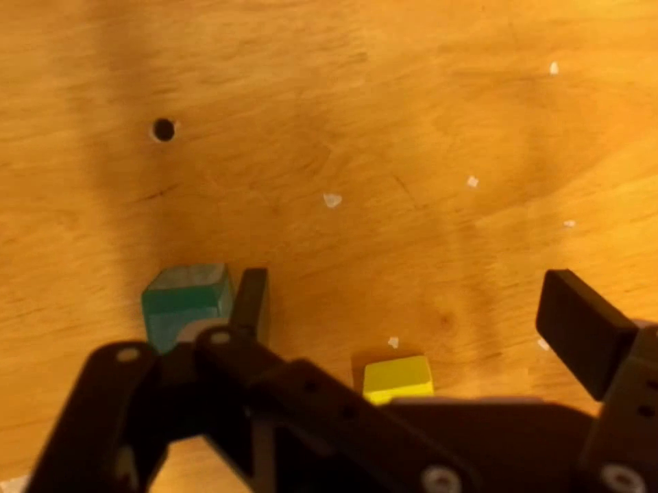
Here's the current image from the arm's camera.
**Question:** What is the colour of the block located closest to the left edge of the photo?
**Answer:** The block is green.

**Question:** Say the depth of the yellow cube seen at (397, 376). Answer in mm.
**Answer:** 221 millimetres

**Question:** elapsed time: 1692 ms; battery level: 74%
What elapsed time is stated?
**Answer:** 1692 ms

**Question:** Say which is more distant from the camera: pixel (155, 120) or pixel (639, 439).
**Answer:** pixel (155, 120)

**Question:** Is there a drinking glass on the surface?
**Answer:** No, there is not.

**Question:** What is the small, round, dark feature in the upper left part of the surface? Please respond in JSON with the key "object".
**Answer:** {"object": "hole"}

